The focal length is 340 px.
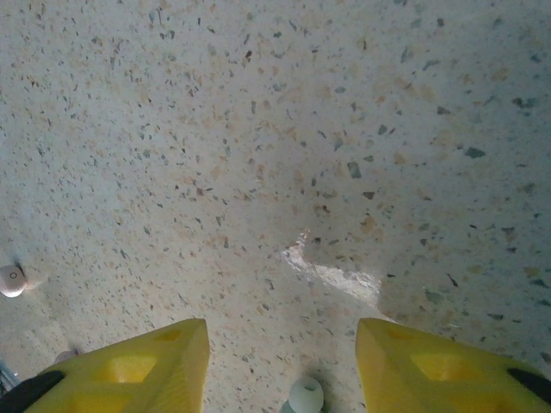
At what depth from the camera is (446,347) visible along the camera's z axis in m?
0.07

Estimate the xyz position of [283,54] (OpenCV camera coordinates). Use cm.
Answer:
(0.2, -4.2, 9.1)

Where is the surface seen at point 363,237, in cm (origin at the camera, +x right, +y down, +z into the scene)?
(2.4, 0.8, 9.5)

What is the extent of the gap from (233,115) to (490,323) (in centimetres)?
9.1

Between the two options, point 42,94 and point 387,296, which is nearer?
point 387,296

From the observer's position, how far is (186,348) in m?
0.07

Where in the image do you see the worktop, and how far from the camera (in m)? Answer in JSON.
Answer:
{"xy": [361, 129], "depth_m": 0.086}

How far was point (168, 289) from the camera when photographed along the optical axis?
15.2cm

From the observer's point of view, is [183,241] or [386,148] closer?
[386,148]

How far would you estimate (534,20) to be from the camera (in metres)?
0.06

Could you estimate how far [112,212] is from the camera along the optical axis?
6.17 inches

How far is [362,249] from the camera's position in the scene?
0.316 feet

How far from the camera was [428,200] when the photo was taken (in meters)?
0.08

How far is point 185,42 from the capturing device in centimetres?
10.6

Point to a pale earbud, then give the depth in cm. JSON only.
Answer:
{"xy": [304, 397], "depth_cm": 11.9}

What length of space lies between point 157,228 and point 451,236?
111mm

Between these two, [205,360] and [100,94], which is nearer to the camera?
[205,360]

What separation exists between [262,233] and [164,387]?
0.06m

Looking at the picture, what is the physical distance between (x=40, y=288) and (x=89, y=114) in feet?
0.51
